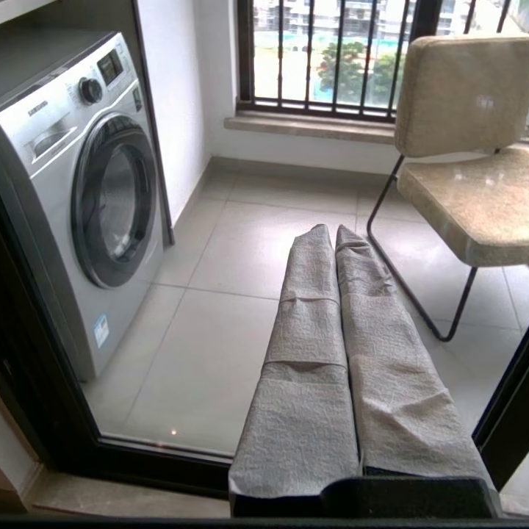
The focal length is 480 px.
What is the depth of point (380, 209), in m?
2.054
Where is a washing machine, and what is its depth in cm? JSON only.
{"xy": [47, 85], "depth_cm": 99.8}
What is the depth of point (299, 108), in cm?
215.6
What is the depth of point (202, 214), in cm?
200.7
